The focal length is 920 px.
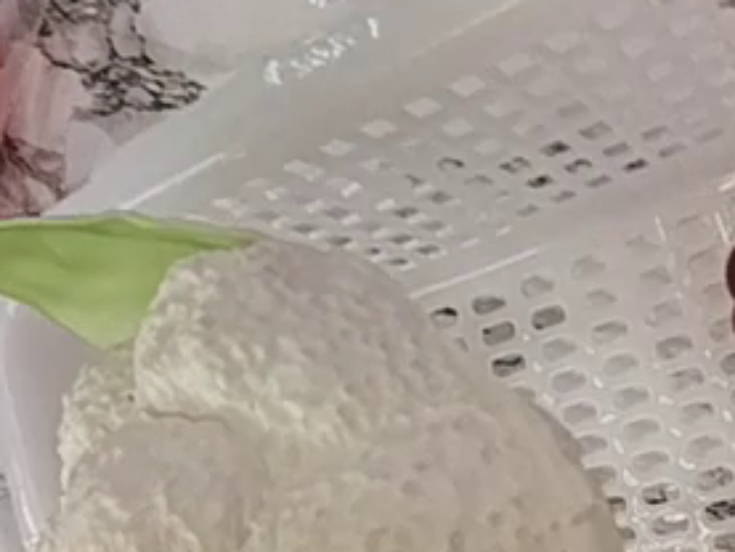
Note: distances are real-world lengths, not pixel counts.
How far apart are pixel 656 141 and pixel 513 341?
0.256 ft

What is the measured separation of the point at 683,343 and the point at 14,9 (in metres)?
0.293

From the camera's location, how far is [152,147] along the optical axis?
0.191m

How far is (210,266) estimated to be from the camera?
0.350ft

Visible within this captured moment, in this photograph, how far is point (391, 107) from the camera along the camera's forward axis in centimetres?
17.4

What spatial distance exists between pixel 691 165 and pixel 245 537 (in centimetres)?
17.6

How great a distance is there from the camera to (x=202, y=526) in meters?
0.090

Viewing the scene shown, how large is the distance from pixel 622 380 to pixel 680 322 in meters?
0.023

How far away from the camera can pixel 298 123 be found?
6.86 inches

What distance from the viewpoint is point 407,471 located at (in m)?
0.088

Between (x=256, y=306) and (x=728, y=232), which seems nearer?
(x=256, y=306)

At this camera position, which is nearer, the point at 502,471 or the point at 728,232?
the point at 502,471

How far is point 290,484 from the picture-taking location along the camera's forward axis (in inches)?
3.57

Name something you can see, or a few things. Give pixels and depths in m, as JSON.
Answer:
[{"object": "bumpy white toy cauliflower", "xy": [343, 542], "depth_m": 0.084}]

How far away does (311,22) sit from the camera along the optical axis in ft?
0.964

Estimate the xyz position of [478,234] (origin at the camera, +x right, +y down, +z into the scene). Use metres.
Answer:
(0.031, -0.011, 0.250)

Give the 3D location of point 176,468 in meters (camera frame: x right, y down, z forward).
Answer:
(-0.020, 0.020, 0.094)

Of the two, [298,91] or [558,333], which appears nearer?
[298,91]
